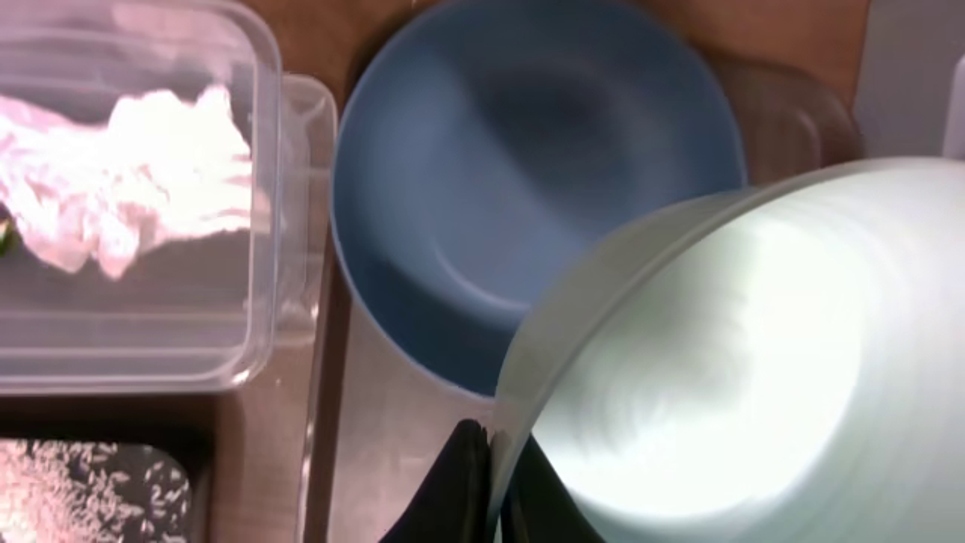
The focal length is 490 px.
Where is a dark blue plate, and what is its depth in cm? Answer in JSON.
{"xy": [513, 198], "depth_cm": 27.6}
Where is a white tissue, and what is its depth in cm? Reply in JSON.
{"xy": [122, 168], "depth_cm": 22.3}
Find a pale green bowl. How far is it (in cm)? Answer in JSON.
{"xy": [724, 379], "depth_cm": 12.2}
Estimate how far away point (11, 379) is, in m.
0.243
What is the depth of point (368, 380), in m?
0.273
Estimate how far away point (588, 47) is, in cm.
25.6
